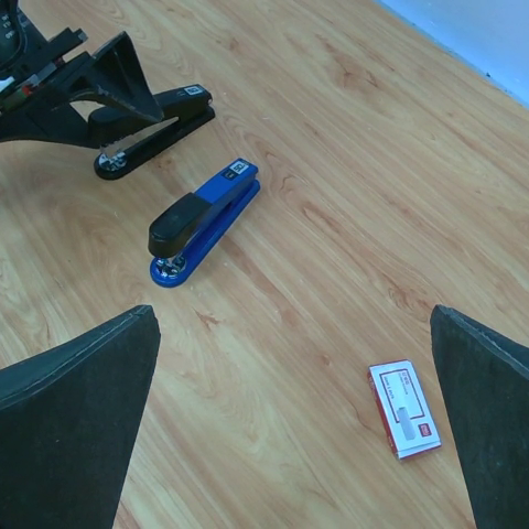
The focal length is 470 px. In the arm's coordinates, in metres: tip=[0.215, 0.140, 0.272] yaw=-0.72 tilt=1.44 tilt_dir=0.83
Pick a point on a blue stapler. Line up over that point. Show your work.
Blue stapler: at (190, 226)
Spot straight below the gripper: (254, 461)
Error right in the picture ≈ -0.065 m
Error up in the picture ≈ 0.180 m
Picture right, in the arm's axes = (cos(yaw), sin(yaw)) = (cos(-0.72), sin(-0.72)) = (0.752, -0.659)
Picture up, in the arm's axes = (-sin(yaw), cos(yaw)) = (0.659, 0.752)
Move = error right × picture right + error up × picture up = -0.065 × (0.752, -0.659) + 0.180 × (0.659, 0.752) = (0.070, 0.178) m
Target = tip + move = (0.215, 0.140) + (0.070, 0.178) = (0.285, 0.318) m
Distance to move = √(0.070² + 0.178²) = 0.191 m
Lined up already (within 0.02 m)? 0.191 ≥ 0.02, so no
